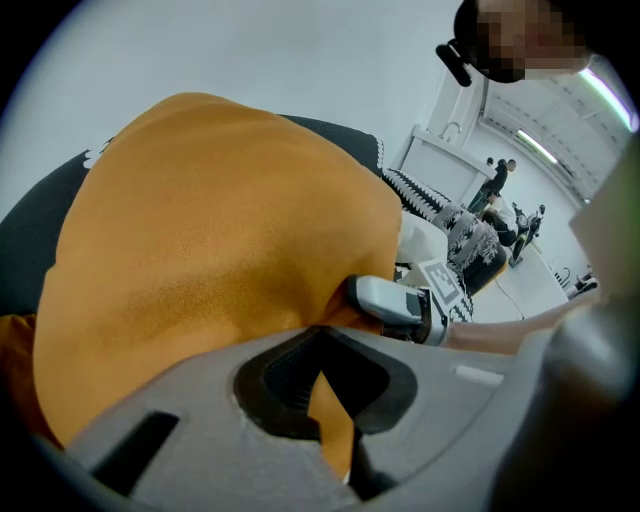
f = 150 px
**Question:** Could you estimate how far pixel (x=422, y=274) is from the camera? (in centimeters)
**Answer:** 15.3 centimetres

**Question:** Checking: how far is pixel (x=416, y=259) from my camera right now? (in centimeters)
**Answer:** 34.5 centimetres

**Question:** Estimate the distance from the camera to pixel (x=452, y=227). (in centimeters)
**Answer:** 40.7 centimetres

**Question:** Need depth of pixel (x=397, y=148) from the camera. (in centimeters)
**Answer:** 67.8 centimetres

**Question:** Please compare pixel (x=437, y=187) and pixel (x=454, y=272) and say which is nearer to the camera.
**Answer:** pixel (x=454, y=272)

**Question:** Tell me the distance between the camera and pixel (x=300, y=338). (in centimeters)
**Answer:** 8.9 centimetres

